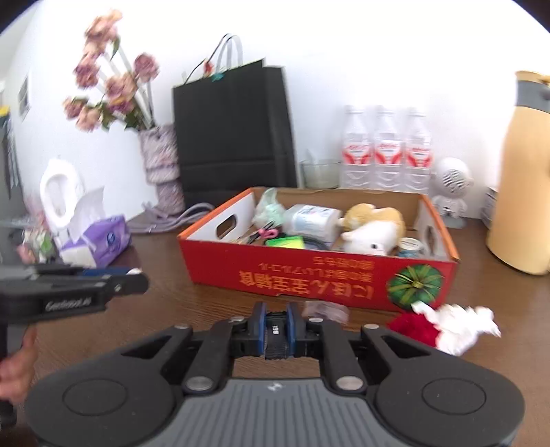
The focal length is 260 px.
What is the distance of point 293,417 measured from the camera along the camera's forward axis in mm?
45

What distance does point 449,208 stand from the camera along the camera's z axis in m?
0.42

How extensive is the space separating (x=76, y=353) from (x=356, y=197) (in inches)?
19.22

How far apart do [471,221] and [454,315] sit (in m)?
0.37

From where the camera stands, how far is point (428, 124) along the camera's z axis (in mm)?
409

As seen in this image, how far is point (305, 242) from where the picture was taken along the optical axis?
1.289 ft

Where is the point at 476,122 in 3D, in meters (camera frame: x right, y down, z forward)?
(0.414, -0.259, 0.358)

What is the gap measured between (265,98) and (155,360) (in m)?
0.46

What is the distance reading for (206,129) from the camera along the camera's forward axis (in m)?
0.49

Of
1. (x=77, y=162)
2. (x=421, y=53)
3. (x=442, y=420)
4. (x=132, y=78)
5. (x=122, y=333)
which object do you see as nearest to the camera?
(x=442, y=420)

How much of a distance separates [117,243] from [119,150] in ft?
1.70

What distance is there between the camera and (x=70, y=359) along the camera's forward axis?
21.5cm

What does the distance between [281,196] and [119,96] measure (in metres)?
0.43

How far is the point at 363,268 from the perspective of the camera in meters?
0.24

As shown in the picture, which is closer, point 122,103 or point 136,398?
point 136,398

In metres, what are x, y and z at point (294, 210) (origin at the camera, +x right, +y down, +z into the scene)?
(0.031, -0.062, 0.421)

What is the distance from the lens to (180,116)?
495 mm

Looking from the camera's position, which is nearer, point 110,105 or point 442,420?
point 442,420

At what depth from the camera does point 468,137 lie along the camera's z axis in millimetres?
381

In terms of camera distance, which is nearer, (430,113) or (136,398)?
(136,398)

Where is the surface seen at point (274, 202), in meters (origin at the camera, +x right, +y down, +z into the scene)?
(-0.003, -0.081, 0.450)

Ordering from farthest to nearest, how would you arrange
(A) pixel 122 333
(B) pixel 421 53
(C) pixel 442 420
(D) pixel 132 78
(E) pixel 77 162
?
(E) pixel 77 162 → (D) pixel 132 78 → (B) pixel 421 53 → (A) pixel 122 333 → (C) pixel 442 420

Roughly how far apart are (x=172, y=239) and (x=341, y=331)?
471mm
